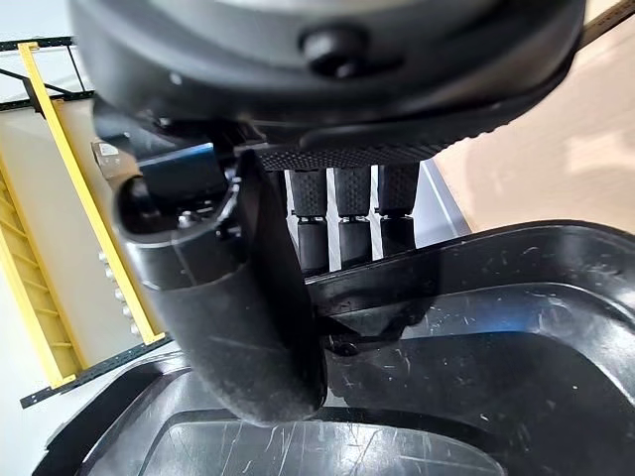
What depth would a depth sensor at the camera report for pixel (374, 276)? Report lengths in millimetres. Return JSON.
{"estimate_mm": 99}
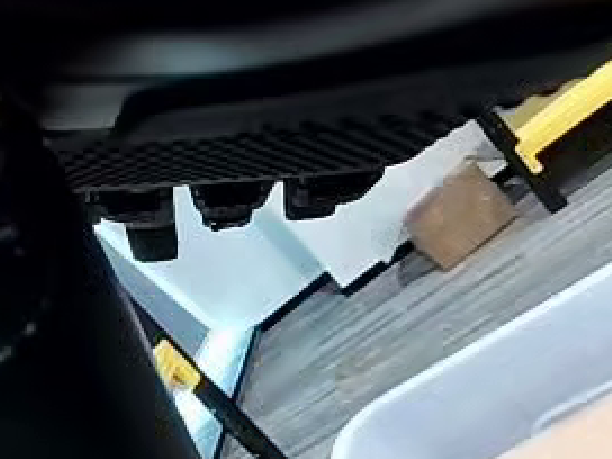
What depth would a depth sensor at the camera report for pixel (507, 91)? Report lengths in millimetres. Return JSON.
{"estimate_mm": 73}
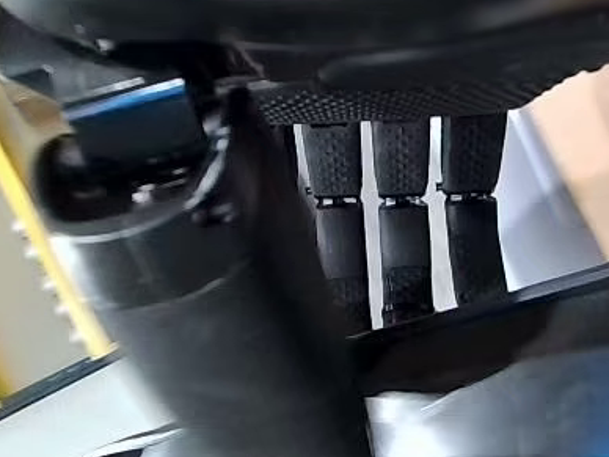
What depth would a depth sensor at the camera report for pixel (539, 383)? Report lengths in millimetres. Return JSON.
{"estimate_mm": 86}
